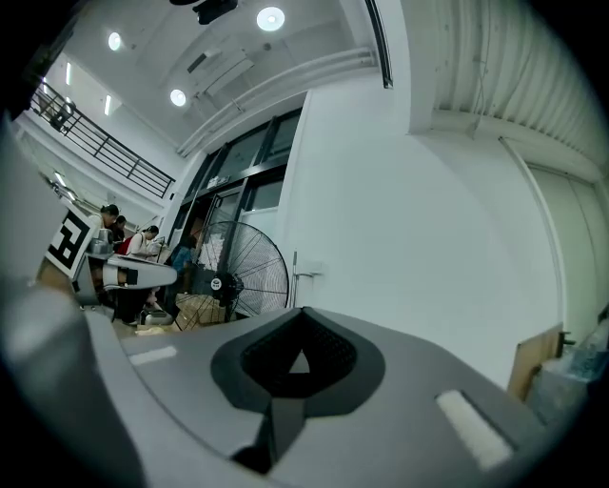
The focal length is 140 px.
the white wall at (x=429, y=238) depth estimate ... 0.66 metres
the spot at (x=268, y=203) distance from lens ... 1.81 metres
the spot at (x=213, y=132) distance from lens ... 3.07 metres
the spot at (x=202, y=151) distance to camera ... 3.31 metres
